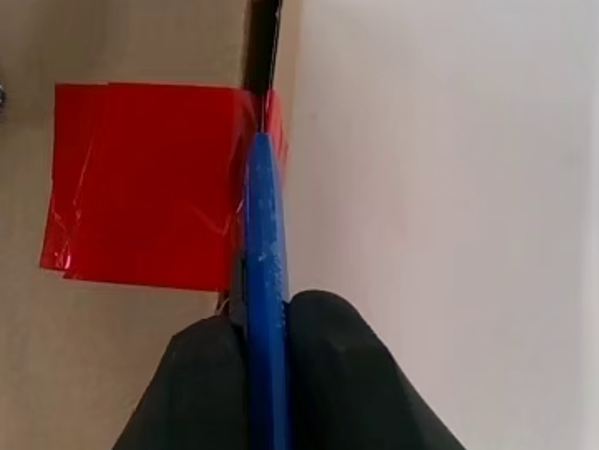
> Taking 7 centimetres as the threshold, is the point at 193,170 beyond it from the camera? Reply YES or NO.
YES
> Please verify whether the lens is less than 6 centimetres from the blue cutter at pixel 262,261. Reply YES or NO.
NO
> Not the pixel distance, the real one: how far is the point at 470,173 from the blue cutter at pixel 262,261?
11.5 centimetres
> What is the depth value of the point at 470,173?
19.3 centimetres
